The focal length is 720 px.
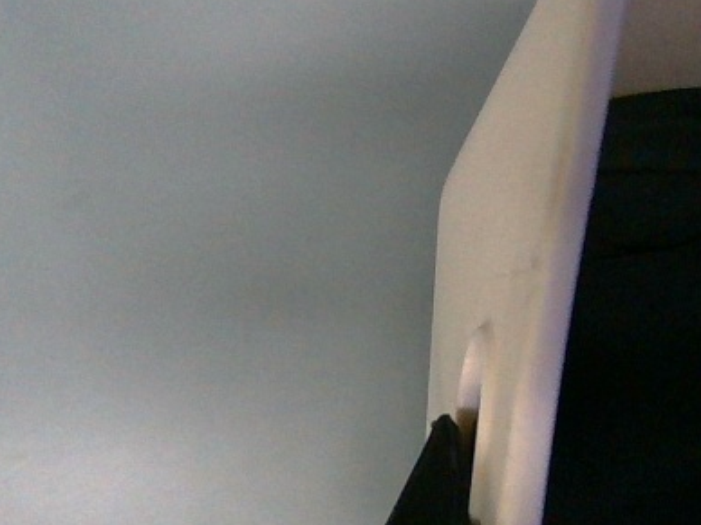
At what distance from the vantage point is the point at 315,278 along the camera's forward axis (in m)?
0.296

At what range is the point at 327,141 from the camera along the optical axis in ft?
0.995

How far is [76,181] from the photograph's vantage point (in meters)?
0.305

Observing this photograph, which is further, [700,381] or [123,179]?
[123,179]

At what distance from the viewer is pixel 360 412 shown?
0.288 m

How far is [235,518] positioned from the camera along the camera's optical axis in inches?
11.22

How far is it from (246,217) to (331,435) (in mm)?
96

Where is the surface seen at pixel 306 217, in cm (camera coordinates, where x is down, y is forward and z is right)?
(-1.8, 29.9, -1.8)

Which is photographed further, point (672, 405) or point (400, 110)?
point (400, 110)

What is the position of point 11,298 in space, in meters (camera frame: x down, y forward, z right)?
(0.015, 0.299, -0.138)

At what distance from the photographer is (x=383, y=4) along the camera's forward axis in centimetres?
31.1

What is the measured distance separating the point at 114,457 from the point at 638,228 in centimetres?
22.3

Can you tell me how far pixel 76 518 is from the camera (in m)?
0.287

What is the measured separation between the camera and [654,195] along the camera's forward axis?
0.266m

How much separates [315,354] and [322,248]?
4.4 cm

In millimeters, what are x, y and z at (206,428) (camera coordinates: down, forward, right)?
(67, 290, -58)

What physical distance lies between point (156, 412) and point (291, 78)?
5.84 inches

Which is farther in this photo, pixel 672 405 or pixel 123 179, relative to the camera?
pixel 123 179

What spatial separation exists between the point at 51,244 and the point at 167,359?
2.66 inches

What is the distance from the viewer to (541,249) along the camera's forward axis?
0.066 meters
